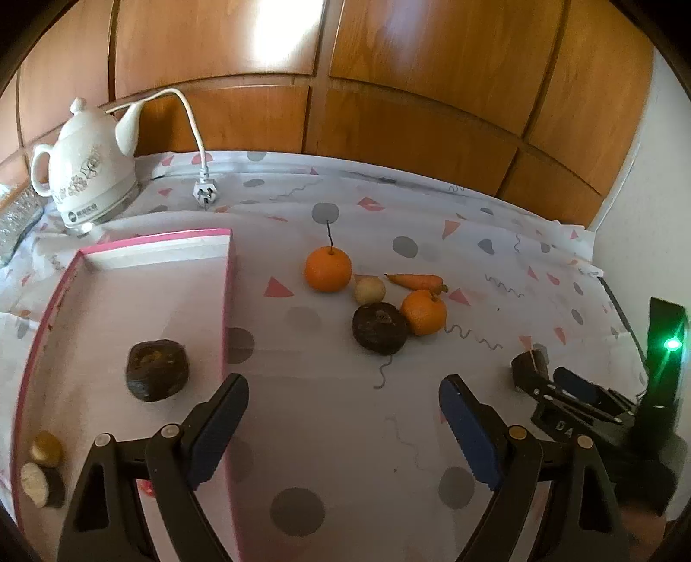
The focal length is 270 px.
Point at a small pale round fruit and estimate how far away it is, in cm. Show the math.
Position in the image: (370, 289)
Edges: (354, 290), (385, 290)
Apparent span = 385 − 354 = 31 px
Actual span ≈ 2.6 cm
Distance = focal length × actual span ÷ apparent span = 270 × 2.6 ÷ 31 = 22.6 cm
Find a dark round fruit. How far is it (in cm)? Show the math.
Position in the image: (380, 328)
Edges: (353, 316), (406, 337)
Apparent span = √((406 − 353)² + (337 − 316)²) = 57 px
Actual span ≈ 4.3 cm
Distance = focal length × actual span ÷ apparent span = 270 × 4.3 ÷ 57 = 20.4 cm
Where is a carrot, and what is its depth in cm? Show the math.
Position in the image: (413, 282)
Edges: (385, 275), (447, 286)
Apparent span = √((447 − 385)² + (286 − 275)²) = 63 px
Actual span ≈ 6.2 cm
Distance = focal length × actual span ÷ apparent span = 270 × 6.2 ÷ 63 = 26.6 cm
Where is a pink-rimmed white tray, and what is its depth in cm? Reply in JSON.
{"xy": [123, 293], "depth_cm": 17.9}
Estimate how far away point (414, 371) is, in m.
0.193
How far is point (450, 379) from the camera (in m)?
0.100
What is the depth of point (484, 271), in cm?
30.1
